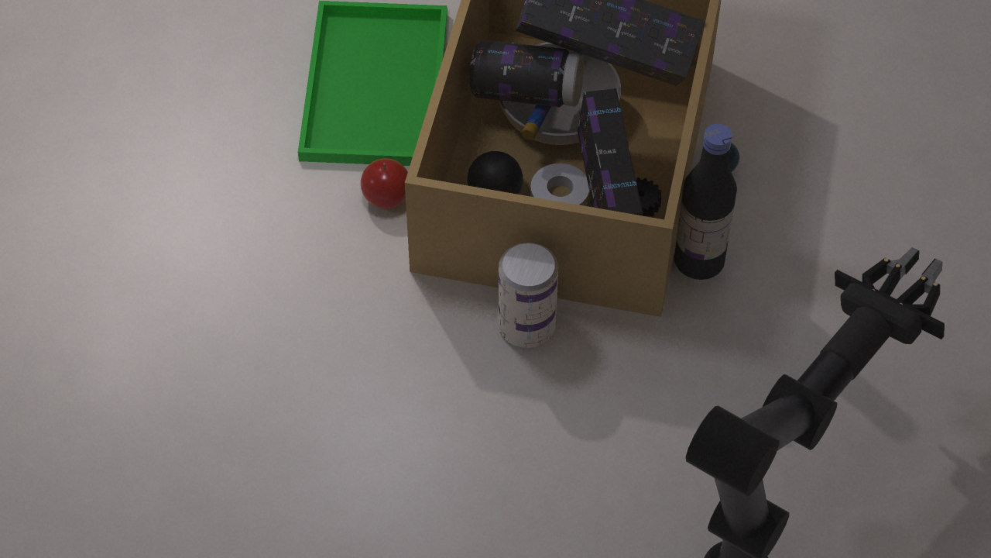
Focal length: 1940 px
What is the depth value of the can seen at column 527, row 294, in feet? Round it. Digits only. 7
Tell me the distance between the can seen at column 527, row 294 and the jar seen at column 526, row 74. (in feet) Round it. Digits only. 1
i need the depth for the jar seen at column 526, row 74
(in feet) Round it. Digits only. 8
